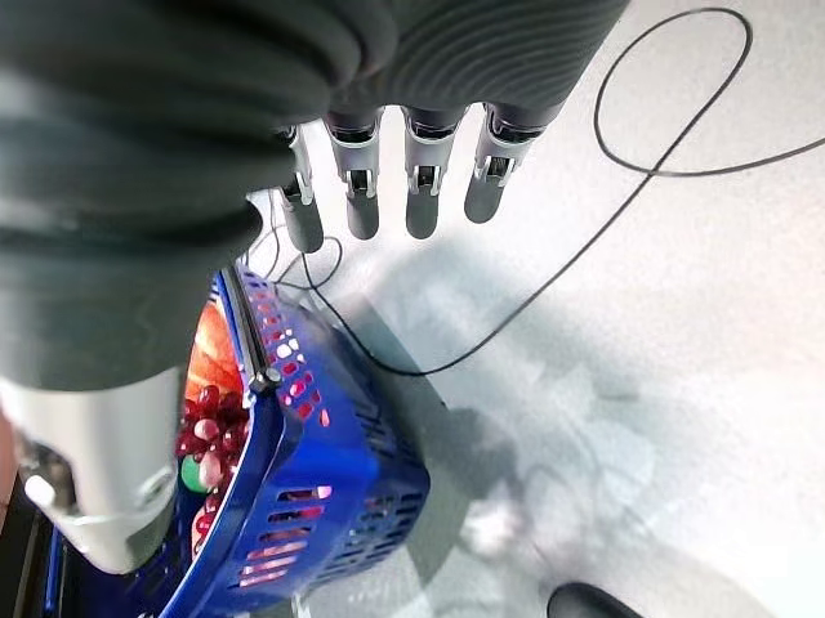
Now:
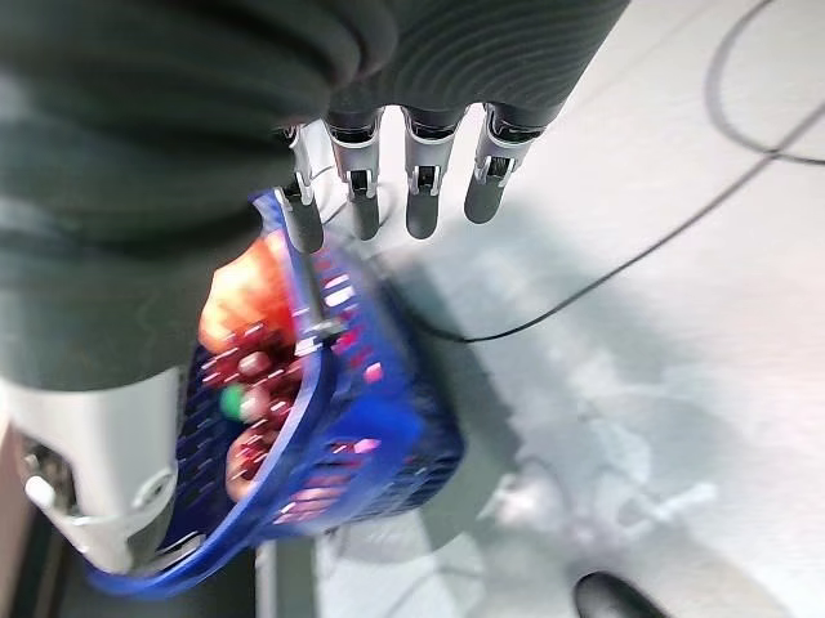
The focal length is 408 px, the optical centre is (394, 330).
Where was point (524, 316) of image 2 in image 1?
[469, 342]
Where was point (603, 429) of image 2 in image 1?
[554, 441]
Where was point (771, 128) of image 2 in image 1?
[647, 150]
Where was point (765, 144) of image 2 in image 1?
[644, 165]
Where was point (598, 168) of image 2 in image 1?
[514, 202]
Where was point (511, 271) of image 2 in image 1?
[451, 303]
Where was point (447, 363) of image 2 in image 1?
[406, 399]
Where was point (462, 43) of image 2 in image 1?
on the gripper
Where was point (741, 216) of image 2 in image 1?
[639, 229]
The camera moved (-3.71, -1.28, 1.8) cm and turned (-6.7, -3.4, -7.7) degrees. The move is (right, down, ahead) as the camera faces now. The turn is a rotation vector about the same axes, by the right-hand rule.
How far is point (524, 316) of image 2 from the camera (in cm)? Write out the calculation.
Match in image 1: (469, 342)
Lens distortion: small
With the camera's turn undone = (469, 342) rotated by (6.7, 3.4, 7.7) degrees = (495, 306)
Disparity in x = 495 - 524 = -29 px
Pixels from centre = 495 - 394 = 101 px
Depth = (focal length · move right - pixels from centre · move ahead) / disparity = (408 · (-3.71) - 101 · 1.8) / (-29) = (-1513.68 - 181.8) / (-29) = -1695.48 / (-29) = 58.5 cm
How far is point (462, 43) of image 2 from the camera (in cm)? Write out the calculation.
Match in image 1: it moves with the camera, so can't triangulate
Depth by eye ≈ 7.2 cm
